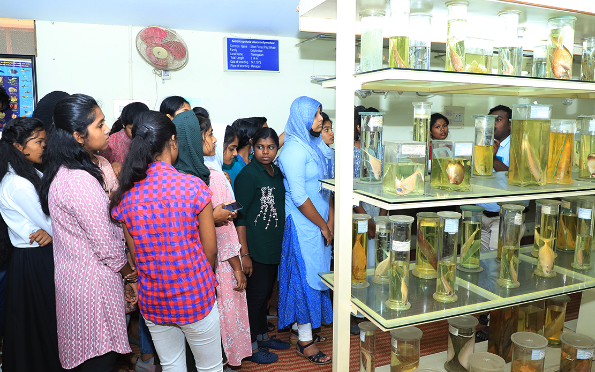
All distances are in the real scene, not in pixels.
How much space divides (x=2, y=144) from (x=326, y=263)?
1814mm

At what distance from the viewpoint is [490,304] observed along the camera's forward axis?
1538 millimetres

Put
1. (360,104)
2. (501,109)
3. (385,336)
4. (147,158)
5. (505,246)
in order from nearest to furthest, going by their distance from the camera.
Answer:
(147,158)
(505,246)
(385,336)
(501,109)
(360,104)

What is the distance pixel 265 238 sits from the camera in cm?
241

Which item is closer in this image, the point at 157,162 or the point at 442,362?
the point at 157,162

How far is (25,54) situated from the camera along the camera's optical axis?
322 centimetres

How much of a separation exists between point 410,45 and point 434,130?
2.52 m

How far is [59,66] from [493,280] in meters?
3.54

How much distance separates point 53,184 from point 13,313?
2.66ft

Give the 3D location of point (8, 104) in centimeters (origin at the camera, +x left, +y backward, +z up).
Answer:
(184, -256, 52)

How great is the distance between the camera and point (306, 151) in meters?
2.35

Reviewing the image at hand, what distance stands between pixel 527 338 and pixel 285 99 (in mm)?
2950

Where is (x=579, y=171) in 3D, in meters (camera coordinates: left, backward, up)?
(-1.29, -1.83, 0.07)

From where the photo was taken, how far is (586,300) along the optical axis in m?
2.26

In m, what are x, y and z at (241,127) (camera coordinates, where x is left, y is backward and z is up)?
(0.42, -2.99, 0.43)

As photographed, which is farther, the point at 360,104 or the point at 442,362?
the point at 360,104

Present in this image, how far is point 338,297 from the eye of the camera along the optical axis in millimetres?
1476

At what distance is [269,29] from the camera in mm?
3645

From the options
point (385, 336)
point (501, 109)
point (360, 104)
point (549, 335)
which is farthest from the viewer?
point (360, 104)

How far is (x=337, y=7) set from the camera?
1.39m

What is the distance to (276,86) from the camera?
3977mm

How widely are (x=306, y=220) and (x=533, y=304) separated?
125 cm
